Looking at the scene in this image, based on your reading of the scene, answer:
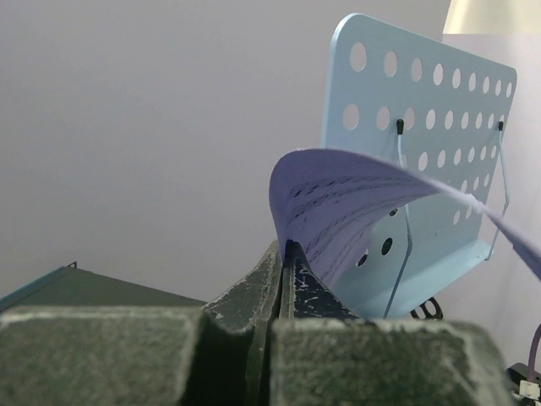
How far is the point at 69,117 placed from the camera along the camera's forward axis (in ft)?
1.793

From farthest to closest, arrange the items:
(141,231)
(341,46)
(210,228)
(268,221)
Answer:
(268,221) > (210,228) > (141,231) > (341,46)

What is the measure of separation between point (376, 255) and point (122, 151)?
44.1 cm

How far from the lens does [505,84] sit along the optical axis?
0.451m

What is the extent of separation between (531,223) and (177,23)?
804 mm

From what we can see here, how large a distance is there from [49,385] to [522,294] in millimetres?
948

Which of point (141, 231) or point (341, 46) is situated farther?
point (141, 231)

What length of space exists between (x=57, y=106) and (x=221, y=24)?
0.289 m

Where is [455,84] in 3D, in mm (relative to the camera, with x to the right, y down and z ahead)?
(193, -124, 364)

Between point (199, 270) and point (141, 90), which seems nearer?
point (141, 90)

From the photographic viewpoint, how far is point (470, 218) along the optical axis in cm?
50.3

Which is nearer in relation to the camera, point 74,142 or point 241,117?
point 74,142

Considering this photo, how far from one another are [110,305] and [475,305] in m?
0.801

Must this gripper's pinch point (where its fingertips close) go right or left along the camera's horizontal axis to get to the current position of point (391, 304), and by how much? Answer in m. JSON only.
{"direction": "right", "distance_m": 0.119}

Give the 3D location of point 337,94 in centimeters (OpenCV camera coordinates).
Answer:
(4.8, -7.7, 25.6)

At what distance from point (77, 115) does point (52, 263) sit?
22.9cm

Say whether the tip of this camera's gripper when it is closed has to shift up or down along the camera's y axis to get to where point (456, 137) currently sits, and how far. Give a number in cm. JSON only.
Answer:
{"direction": "up", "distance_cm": 9.3}

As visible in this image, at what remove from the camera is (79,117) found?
21.76 inches

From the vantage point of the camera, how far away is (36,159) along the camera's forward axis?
21.19 inches

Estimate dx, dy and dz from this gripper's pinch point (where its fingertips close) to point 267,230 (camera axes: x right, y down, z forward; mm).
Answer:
(-12, 42, 662)

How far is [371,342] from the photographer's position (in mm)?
32

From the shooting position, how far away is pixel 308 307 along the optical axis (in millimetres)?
80

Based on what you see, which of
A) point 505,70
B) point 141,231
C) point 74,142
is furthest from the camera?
point 141,231

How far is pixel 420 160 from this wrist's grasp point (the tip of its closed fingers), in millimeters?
264

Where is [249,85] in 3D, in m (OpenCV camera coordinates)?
(-0.037, -0.220, 0.693)

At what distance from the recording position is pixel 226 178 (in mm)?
720

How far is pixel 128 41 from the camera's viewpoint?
56.2 centimetres
